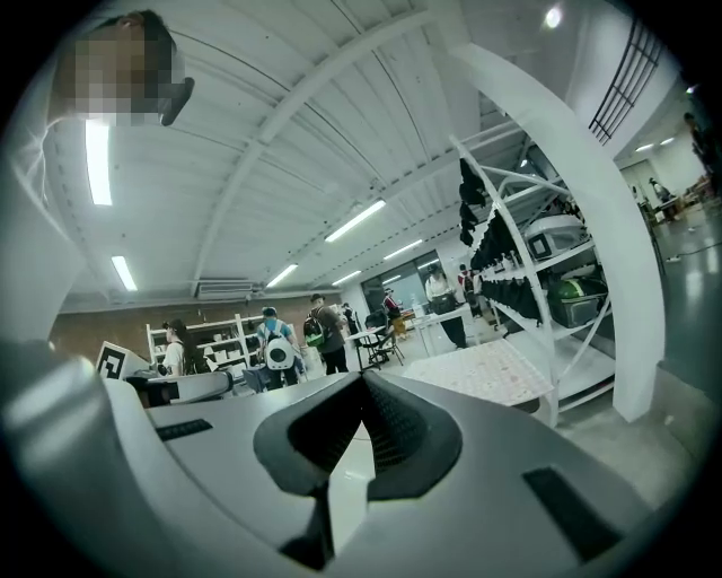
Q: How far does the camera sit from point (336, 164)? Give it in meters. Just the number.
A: 1.855
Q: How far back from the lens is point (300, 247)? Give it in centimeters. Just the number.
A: 359.9
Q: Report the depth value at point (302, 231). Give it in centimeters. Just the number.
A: 307.2
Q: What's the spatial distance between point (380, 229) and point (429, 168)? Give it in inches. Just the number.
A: 77.6
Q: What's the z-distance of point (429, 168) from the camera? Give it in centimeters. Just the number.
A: 218.6
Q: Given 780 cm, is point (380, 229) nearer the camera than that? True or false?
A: True
